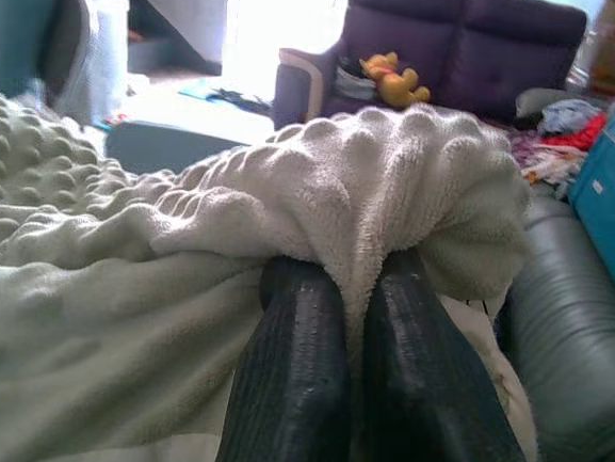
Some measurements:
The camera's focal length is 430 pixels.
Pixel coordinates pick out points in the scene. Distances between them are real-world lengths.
1. Can you measure point (472, 148) to point (334, 211)?
4.2 cm
2. From where the camera sits, does point (418, 351) lie nearer than point (589, 279)?
Yes
3. Is point (472, 148) in front of point (385, 273), as seen from the camera?
No
4. From the camera, how far is point (220, 300)?
10.0 cm
5. How far does point (334, 211) lie from the point of view of this shot?
7.7 cm
6. Work out how far point (385, 273) is from point (157, 312).
5.7 cm
